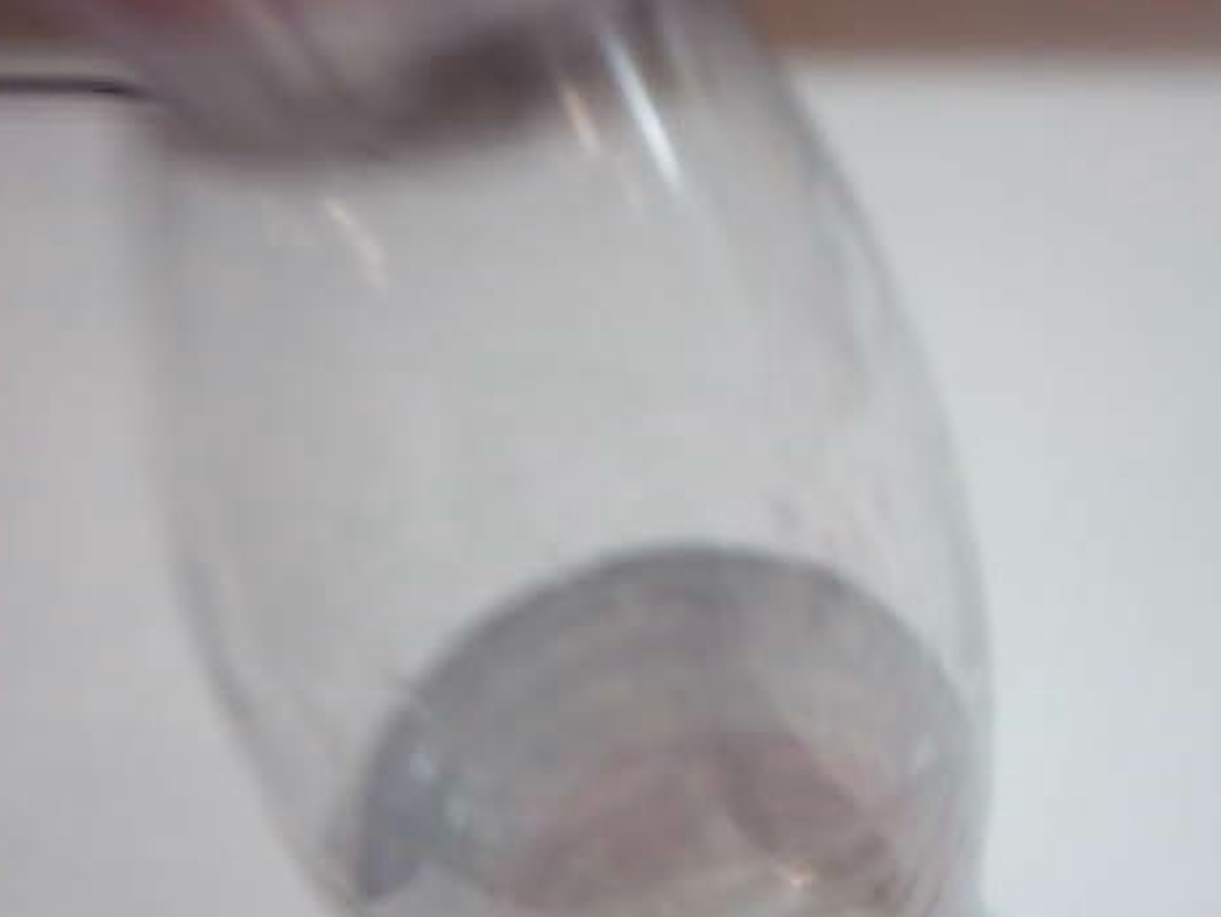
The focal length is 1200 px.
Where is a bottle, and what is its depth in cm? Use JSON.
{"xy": [564, 503], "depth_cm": 32.8}
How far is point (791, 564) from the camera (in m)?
0.30
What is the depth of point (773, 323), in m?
0.37
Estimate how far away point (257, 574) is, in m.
0.32
